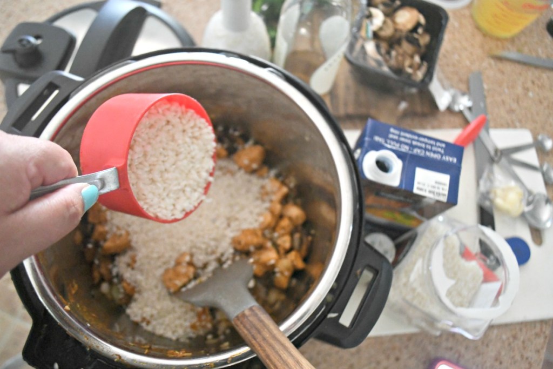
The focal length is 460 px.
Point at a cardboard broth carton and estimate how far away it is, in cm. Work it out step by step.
Position in the image: (405, 176)
Edges: (378, 121), (425, 220)
Size in the image = sqrt((425 - 378)^2 + (220 - 121)^2) = 110 px
True size ≈ 9.2 cm
Depth = focal length * true size / size in the image = 460 * 9.2 / 110 = 38.5 cm
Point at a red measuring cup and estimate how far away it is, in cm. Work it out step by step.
Position in the image: (118, 142)
Edges: (106, 206), (143, 93)
Size in the image = sqrt((143 - 106)^2 + (206 - 93)^2) = 119 px
True size ≈ 8.2 cm
Depth = focal length * true size / size in the image = 460 * 8.2 / 119 = 31.7 cm
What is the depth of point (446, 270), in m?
0.39
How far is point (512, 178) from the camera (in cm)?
46.8
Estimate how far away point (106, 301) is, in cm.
40.8
